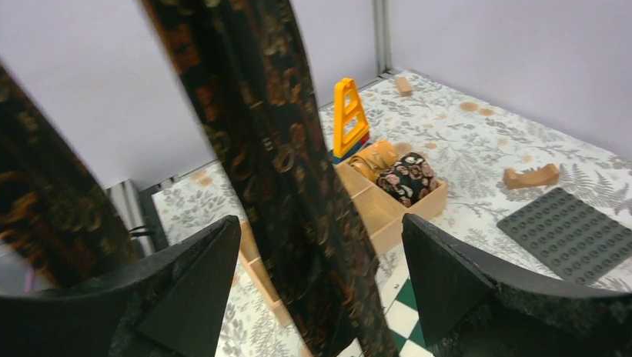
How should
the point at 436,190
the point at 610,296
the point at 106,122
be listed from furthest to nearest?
the point at 106,122
the point at 436,190
the point at 610,296

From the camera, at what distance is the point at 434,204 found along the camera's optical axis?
1.652ft

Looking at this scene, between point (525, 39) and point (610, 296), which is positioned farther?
point (525, 39)

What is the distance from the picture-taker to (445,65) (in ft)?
2.570

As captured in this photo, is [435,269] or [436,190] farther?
[436,190]

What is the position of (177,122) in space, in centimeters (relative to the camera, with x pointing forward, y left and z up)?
(74.3, 30.7, 12.4)

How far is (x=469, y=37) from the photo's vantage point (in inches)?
27.24

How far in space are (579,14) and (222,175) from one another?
2.245ft

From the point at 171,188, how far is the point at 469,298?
0.703 m

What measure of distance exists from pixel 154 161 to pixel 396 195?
22.10 inches

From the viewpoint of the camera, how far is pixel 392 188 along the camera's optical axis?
19.40 inches

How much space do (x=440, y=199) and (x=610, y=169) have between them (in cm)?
29.3

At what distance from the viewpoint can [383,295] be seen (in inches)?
17.42

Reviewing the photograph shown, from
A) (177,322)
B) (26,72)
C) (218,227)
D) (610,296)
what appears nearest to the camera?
(610,296)

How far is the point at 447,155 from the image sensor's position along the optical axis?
0.621 meters

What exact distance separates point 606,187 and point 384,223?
35.1 cm

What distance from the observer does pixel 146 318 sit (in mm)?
72

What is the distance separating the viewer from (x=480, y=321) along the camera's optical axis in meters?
0.075

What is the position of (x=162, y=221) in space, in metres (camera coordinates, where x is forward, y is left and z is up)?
(0.630, 0.289, -0.081)

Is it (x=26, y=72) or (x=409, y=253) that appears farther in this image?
(x=26, y=72)

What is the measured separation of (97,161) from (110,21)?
283 mm

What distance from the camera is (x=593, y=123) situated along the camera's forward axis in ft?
1.861

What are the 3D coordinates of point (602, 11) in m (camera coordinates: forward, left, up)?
(0.485, -0.426, 0.249)
